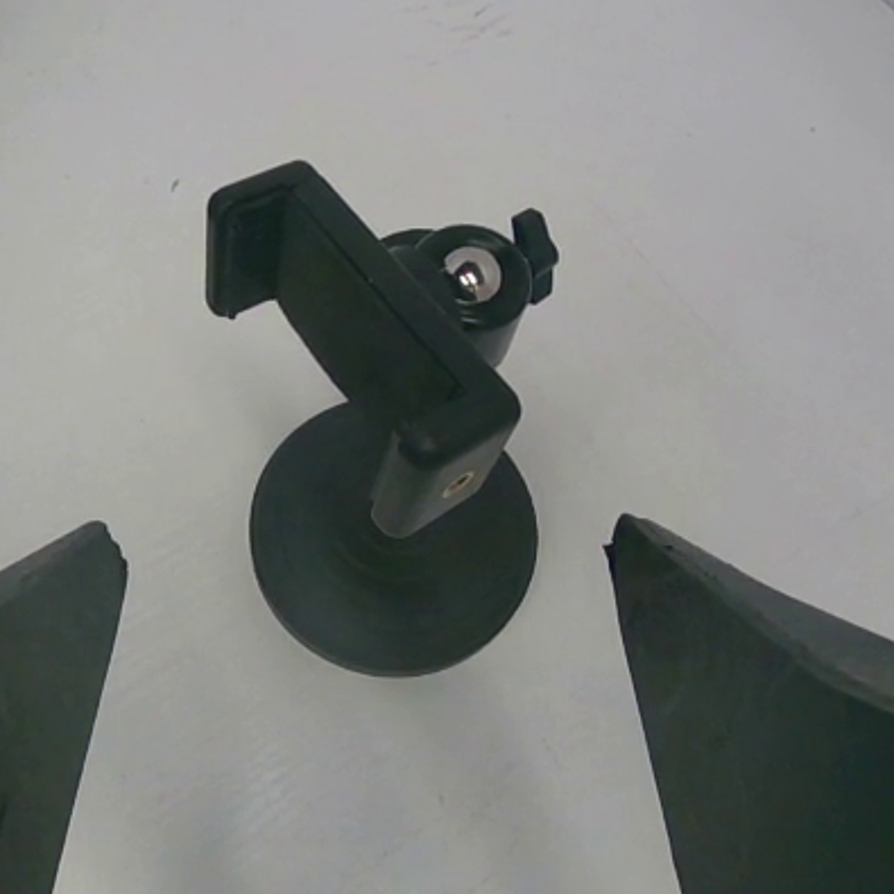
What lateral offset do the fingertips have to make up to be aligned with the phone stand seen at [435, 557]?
right by 2.4cm
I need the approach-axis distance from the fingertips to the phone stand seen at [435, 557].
approx. 9.7cm
